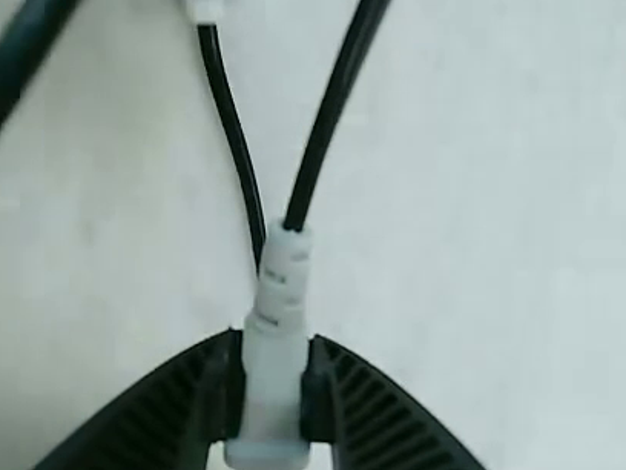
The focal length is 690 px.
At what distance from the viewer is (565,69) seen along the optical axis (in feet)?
0.711

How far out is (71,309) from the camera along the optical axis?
235mm

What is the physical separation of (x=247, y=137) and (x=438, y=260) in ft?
0.243

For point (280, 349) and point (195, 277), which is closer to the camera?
point (280, 349)

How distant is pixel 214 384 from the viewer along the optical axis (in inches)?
4.63

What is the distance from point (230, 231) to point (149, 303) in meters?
0.038

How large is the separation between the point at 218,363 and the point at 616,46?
162 mm

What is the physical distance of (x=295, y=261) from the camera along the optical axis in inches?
5.02

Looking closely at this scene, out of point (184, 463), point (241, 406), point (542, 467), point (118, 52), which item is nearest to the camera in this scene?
point (184, 463)

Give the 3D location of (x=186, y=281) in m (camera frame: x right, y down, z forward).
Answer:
(-0.043, 0.016, 0.233)

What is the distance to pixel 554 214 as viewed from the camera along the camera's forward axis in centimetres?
22.8

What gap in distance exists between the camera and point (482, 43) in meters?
0.214

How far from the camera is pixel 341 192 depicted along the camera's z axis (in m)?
0.226

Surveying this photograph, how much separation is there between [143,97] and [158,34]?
0.020 m

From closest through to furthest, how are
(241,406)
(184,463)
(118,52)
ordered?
1. (184,463)
2. (241,406)
3. (118,52)

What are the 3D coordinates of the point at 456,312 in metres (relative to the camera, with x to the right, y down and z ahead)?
(0.048, 0.026, 0.236)

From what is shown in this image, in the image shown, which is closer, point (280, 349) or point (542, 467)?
point (280, 349)

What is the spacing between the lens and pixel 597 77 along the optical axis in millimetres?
217

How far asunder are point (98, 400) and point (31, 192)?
0.251ft

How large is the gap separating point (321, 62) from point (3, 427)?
0.555 ft

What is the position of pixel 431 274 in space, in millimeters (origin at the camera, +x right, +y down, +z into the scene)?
(39, 13, 233)

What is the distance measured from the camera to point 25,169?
22.3 centimetres

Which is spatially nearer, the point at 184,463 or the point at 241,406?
the point at 184,463
